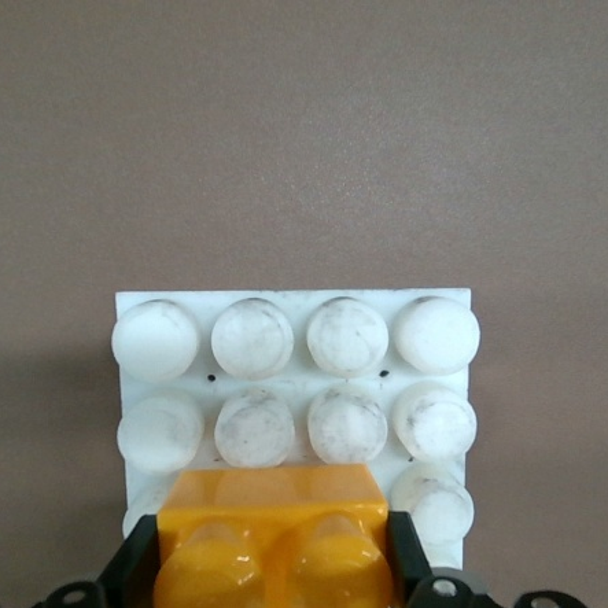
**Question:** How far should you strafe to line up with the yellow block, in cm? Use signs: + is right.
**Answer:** +0.3

